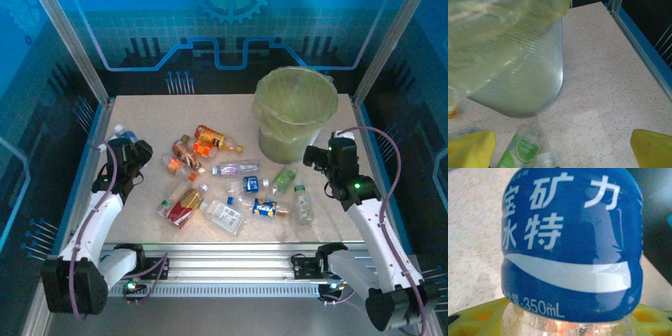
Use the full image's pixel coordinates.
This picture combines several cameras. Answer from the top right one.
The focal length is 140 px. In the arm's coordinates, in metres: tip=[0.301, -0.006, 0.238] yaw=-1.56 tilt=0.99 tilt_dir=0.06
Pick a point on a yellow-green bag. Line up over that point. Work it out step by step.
Yellow-green bag: at (490, 38)
Where the gripper would land: (571, 156)
Offset right in the picture: about -0.058 m
Offset up in the picture: about 0.076 m
Picture right, in the arm's axes = (cos(yaw), sin(yaw)) = (cos(-1.56), sin(-1.56)) = (0.011, -1.000)
Picture up, in the arm's axes = (-sin(yaw), cos(yaw)) = (1.000, 0.011)
Move = offset right * picture right + offset up * picture up = -0.058 * (0.011, -1.000) + 0.076 * (1.000, 0.011) = (0.075, 0.059) m
Target = tip + move = (0.301, -0.006) + (0.075, 0.059) = (0.376, 0.053) m
Distance to move = sqrt(0.075^2 + 0.059^2) = 0.095 m
Already lined up (within 0.02 m)? 0.095 >= 0.02, so no
